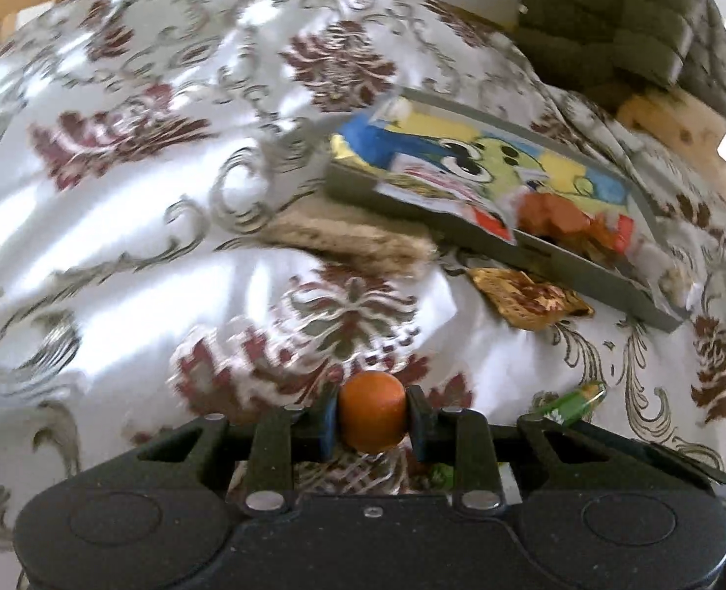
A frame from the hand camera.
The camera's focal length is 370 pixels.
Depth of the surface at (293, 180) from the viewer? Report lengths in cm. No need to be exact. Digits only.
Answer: 28
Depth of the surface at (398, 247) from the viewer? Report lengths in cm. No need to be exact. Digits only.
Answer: 22
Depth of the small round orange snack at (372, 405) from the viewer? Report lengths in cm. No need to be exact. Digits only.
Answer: 12
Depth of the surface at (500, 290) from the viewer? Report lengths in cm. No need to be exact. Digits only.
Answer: 23
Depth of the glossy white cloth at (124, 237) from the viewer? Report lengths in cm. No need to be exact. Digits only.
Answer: 18
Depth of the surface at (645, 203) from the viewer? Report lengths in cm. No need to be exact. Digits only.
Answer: 36
